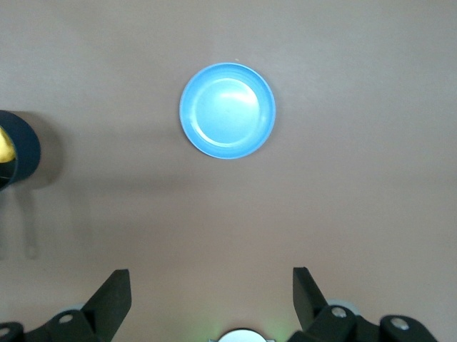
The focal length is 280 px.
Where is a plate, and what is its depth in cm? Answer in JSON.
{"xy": [226, 110], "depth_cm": 58.7}
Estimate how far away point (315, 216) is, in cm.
65.9
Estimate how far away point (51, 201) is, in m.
0.637
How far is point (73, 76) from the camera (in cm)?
57.3
